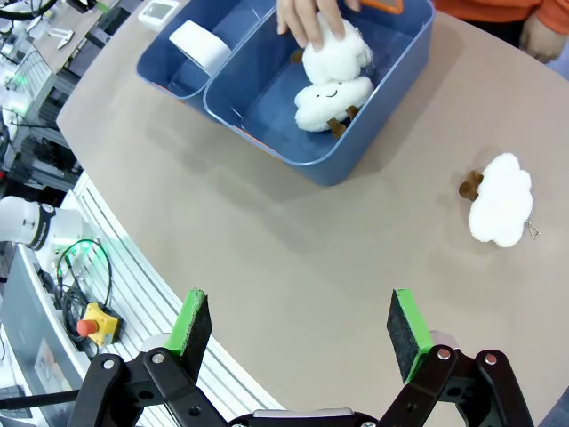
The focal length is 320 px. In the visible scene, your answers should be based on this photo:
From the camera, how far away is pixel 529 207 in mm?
275

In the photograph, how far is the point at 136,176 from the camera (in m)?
0.529

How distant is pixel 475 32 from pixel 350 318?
1.480ft

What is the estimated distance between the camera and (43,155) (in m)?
1.667

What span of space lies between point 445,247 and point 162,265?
0.395m

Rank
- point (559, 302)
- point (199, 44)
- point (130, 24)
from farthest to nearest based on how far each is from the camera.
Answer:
1. point (130, 24)
2. point (199, 44)
3. point (559, 302)

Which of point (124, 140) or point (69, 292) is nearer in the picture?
point (124, 140)

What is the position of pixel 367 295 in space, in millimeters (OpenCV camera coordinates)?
(95, 87, 357)

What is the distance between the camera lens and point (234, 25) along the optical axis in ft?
1.715

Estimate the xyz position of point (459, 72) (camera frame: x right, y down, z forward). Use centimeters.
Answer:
(24.0, -20.3, 36.9)

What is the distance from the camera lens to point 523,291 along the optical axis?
0.292 metres

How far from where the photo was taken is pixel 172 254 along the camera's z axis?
0.464 meters

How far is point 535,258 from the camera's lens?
294 mm

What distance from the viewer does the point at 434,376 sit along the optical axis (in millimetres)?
82

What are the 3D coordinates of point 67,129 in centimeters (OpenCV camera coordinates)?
(-56.3, -23.3, 67.9)

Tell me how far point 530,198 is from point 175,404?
0.364 m

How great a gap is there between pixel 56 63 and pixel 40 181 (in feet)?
2.731

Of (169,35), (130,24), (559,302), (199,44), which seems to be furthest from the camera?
(130,24)

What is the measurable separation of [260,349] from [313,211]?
0.615 ft

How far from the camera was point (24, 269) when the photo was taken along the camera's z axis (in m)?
0.833

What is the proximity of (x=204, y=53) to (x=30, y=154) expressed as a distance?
1871 millimetres

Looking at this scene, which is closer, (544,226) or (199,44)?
(544,226)

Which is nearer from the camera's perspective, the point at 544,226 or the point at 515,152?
the point at 544,226
